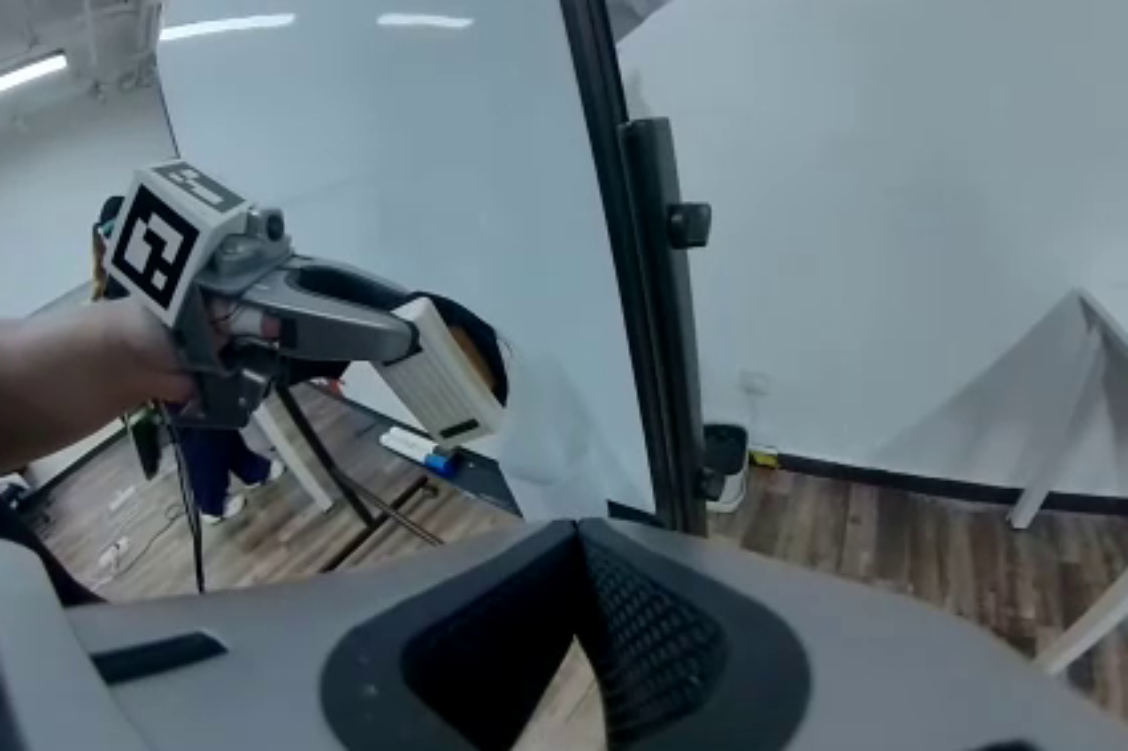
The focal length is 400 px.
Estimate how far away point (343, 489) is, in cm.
123.8
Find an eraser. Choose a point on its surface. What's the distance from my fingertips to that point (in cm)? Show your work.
Where the fingertips would meet: at (544, 517), depth ≈ 10.7 cm
Eraser: at (439, 364), depth ≈ 24.5 cm
Forward = object depth − fingertip depth = 24.5 − 10.7 = 13.8 cm
Right of the fingertips ≈ -7.6 cm
Down from the fingertips ≈ -3.1 cm
Total distance = √(forward² + right² + down²) = √(13.8² + (-7.6)² + (-3.1)²) = 16.1 cm
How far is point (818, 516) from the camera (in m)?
1.084
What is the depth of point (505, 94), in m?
0.224
